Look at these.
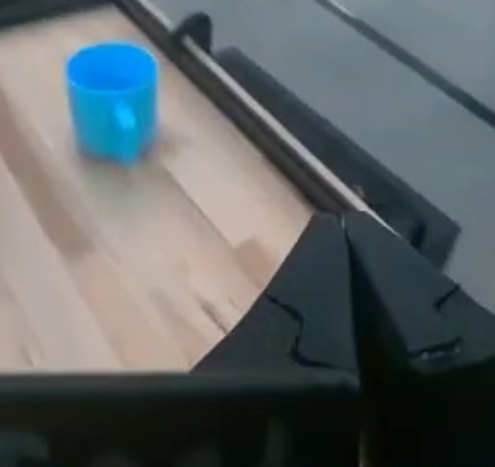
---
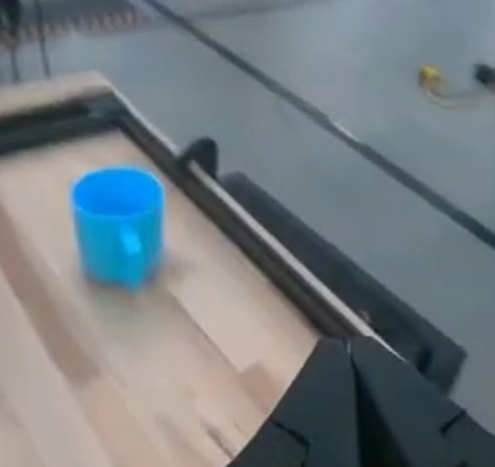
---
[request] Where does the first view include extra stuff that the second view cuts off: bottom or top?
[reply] Bottom
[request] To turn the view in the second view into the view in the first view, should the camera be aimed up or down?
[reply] Down
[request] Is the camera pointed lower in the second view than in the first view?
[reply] No
